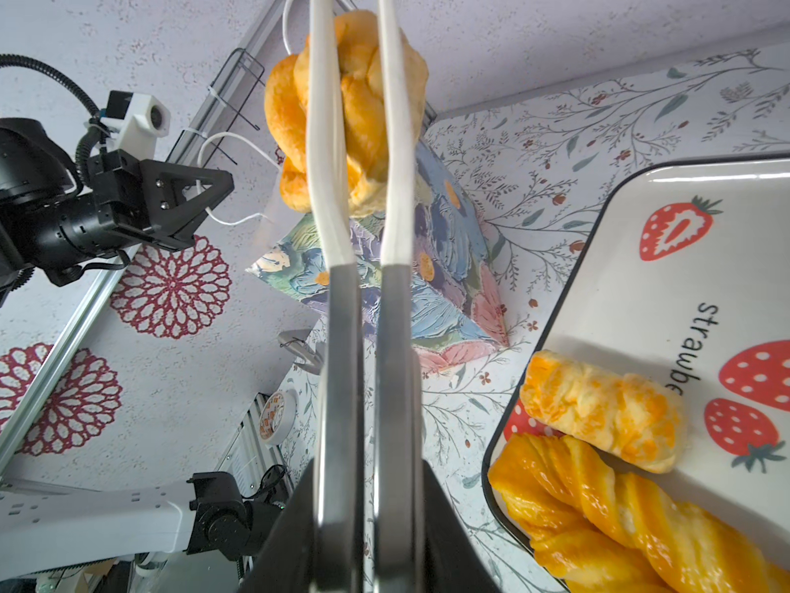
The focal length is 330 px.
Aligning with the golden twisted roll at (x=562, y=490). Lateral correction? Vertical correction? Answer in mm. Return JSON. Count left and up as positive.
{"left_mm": -146, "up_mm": -151}
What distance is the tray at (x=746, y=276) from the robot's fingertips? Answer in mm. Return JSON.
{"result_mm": 336}
